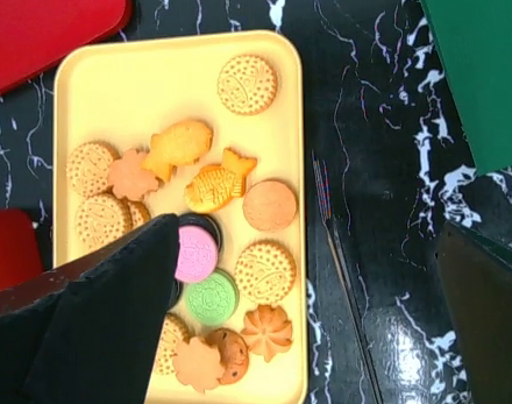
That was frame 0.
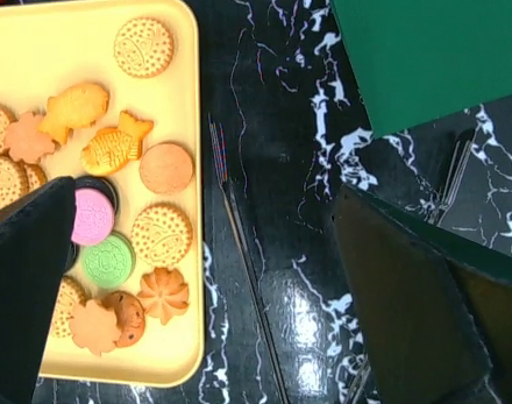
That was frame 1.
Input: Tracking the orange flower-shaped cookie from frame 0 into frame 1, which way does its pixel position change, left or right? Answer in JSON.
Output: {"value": "left"}
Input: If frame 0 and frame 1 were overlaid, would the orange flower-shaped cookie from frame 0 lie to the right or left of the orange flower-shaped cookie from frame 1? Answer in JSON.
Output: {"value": "right"}
